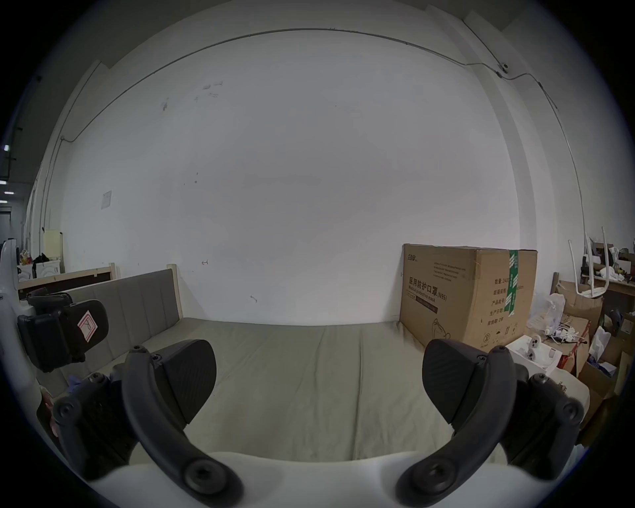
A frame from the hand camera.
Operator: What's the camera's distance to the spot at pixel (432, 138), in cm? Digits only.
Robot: 101.8
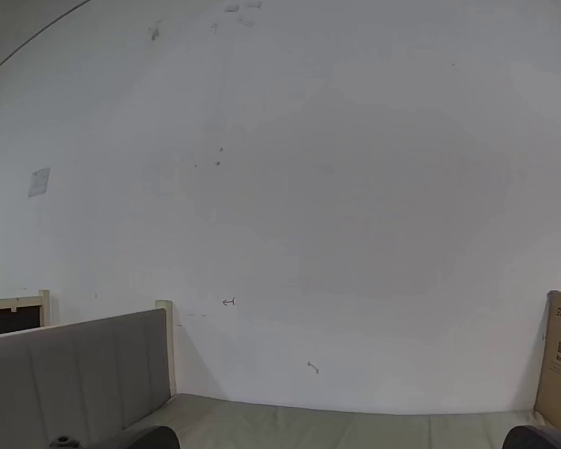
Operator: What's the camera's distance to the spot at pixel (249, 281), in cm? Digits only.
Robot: 112.4
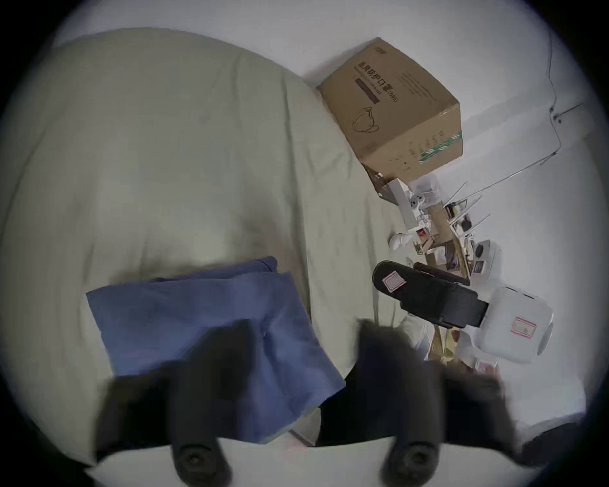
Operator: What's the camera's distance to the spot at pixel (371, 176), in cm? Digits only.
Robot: 71.0
